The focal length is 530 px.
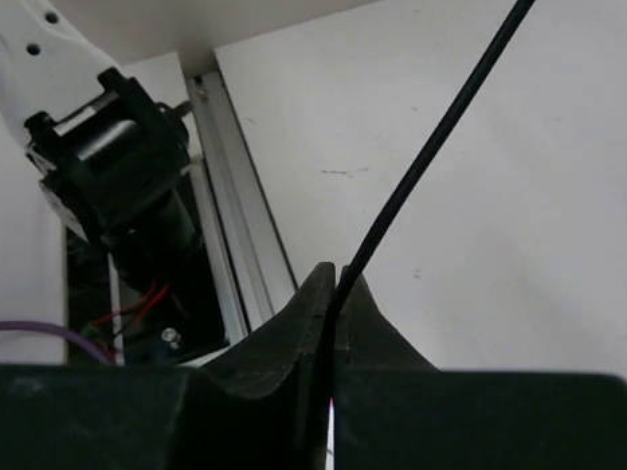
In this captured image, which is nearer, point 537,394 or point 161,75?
point 537,394

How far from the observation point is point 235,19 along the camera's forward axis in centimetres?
60.0

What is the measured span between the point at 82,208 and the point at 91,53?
0.291 ft

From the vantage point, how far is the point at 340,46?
0.58 m

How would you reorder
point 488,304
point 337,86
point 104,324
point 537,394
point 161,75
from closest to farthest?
point 537,394 → point 488,304 → point 104,324 → point 337,86 → point 161,75

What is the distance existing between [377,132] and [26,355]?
332mm

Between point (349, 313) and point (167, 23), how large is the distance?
0.56 metres

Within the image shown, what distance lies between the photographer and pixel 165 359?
36.7 cm

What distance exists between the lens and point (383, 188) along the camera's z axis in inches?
17.31

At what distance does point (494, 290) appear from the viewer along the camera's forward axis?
0.36 metres

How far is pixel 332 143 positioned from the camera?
0.48 meters

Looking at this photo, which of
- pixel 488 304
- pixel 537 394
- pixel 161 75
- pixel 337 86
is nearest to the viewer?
pixel 537 394

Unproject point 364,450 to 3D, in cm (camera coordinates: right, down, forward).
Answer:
(0.3, 1.3, 3.1)

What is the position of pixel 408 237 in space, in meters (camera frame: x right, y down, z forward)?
(0.074, 0.001, 0.403)

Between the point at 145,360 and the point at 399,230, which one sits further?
the point at 399,230

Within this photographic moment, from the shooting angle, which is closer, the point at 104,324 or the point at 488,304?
the point at 488,304

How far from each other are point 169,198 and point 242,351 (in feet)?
0.99

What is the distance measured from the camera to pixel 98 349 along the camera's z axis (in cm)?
38.5

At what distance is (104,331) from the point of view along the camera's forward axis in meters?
0.40

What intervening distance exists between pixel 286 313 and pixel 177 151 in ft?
0.81

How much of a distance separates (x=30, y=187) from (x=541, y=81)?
499 millimetres

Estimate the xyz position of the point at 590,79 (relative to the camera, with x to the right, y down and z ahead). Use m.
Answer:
(0.268, -0.150, 0.482)

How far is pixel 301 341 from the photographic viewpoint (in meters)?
0.09
